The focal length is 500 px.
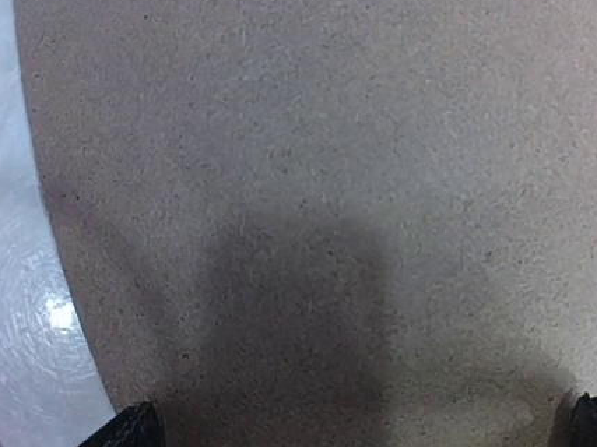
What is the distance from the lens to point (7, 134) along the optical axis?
111mm

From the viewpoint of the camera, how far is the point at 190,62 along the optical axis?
0.12 meters

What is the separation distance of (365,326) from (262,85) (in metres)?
0.06

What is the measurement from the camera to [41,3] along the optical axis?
11.8 cm

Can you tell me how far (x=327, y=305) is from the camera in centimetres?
10.6

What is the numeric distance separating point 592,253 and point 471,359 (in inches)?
1.43

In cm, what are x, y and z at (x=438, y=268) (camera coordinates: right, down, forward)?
(3.0, 1.0, 10.2)

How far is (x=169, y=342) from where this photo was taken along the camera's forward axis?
0.11 metres

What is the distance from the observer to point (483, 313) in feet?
0.33

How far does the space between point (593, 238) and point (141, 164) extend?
0.11 metres

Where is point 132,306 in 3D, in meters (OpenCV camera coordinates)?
(-0.040, 0.020, 0.112)

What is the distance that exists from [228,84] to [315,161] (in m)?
0.03

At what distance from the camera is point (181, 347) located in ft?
0.37

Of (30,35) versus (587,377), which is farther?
(30,35)

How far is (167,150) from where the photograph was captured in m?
0.12

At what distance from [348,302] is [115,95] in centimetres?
7.8

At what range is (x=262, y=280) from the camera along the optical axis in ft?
0.36

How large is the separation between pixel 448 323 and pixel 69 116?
0.10 meters

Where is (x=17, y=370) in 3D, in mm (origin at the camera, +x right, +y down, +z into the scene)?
(-68, 36, 103)
